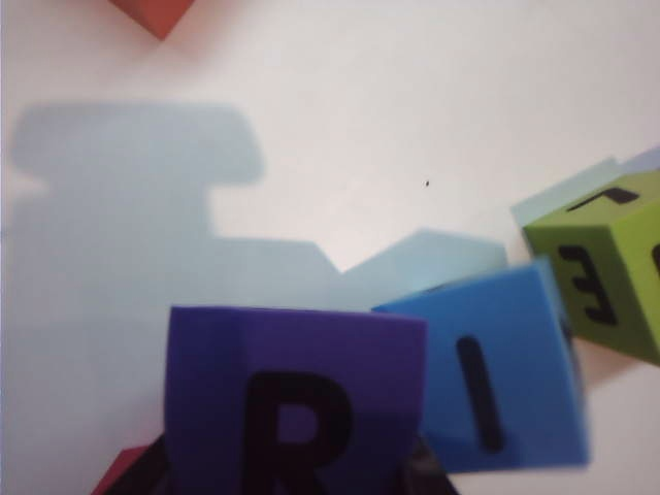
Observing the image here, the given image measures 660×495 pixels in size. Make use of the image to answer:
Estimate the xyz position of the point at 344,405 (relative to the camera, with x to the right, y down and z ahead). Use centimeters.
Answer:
(0.1, 3.0, 9.0)

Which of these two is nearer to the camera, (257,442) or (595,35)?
(257,442)

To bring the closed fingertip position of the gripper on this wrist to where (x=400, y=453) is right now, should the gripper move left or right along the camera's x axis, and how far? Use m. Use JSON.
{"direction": "right", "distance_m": 0.021}

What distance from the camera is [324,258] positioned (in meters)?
0.18

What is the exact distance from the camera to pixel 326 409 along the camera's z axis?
90mm

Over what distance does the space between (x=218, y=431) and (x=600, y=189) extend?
177mm

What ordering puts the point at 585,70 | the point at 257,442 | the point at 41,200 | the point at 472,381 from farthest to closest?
the point at 585,70 → the point at 41,200 → the point at 472,381 → the point at 257,442

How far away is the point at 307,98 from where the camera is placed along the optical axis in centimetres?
18.0

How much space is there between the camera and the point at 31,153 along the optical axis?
16.8 centimetres

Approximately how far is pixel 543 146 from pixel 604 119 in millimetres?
30

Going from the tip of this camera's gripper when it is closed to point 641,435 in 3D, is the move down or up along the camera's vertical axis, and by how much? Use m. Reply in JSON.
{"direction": "down", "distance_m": 0.044}

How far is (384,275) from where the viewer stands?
7.36 inches

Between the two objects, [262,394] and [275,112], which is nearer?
[262,394]

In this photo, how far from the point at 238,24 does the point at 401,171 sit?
3.26 inches

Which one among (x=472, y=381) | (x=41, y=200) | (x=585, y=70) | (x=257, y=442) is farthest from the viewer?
(x=585, y=70)

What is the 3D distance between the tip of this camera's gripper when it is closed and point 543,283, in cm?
7.9

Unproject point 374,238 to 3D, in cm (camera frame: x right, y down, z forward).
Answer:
(1.4, -0.4, 18.6)

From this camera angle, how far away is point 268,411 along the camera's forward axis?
0.295ft

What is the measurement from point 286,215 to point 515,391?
0.10 meters

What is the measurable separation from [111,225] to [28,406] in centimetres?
7.3

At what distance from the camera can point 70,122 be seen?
17.0cm

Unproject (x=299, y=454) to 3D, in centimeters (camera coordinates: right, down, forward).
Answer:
(-0.7, 3.9, 8.9)

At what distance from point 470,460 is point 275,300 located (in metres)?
0.09

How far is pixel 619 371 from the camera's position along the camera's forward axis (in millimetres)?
202

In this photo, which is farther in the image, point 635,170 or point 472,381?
point 635,170

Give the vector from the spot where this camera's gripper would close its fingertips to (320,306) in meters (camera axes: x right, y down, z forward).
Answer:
(0.002, -0.015, 0.089)

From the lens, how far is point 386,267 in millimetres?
187
